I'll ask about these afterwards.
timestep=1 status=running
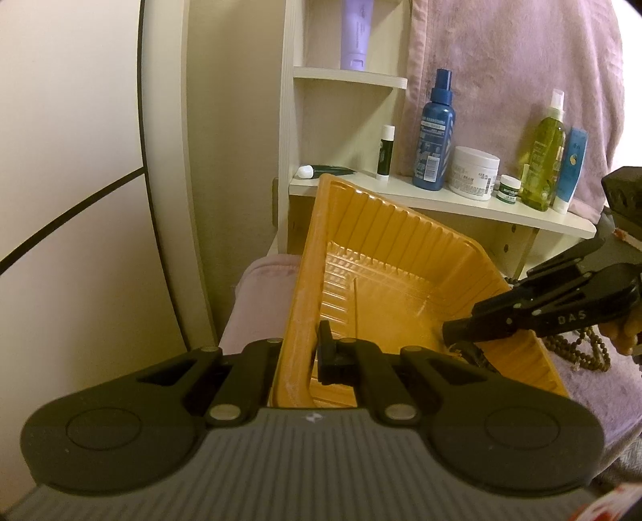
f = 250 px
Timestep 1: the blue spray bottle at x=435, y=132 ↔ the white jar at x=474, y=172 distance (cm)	6.8
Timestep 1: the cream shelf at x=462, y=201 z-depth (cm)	30.0
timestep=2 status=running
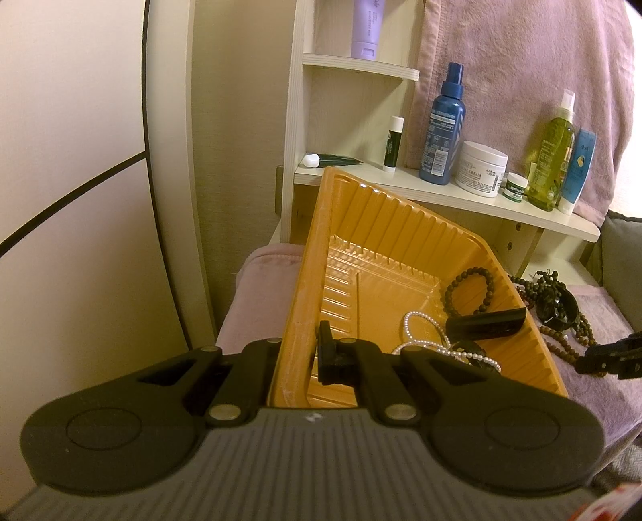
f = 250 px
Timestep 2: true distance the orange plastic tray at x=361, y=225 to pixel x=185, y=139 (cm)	23.4
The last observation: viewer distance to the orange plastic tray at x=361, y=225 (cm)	28.1
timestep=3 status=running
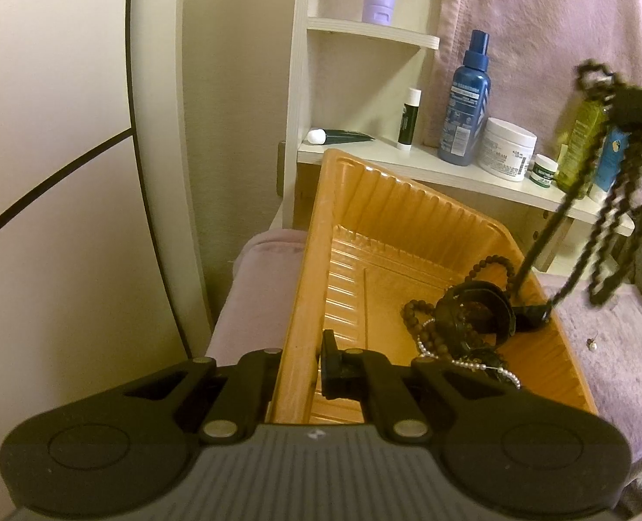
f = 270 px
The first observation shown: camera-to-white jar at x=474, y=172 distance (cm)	28.2
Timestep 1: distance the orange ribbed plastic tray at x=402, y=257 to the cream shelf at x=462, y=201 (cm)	11.4
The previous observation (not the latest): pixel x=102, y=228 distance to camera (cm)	23.2
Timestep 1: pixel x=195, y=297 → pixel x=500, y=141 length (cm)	51.8
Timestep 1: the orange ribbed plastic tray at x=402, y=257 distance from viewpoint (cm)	28.8
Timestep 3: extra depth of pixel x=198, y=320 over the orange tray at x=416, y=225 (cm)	17.0
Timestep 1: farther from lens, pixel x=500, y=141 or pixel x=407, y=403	pixel x=500, y=141
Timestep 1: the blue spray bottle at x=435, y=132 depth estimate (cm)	27.9
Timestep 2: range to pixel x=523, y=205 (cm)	29.5
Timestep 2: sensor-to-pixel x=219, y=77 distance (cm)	28.7
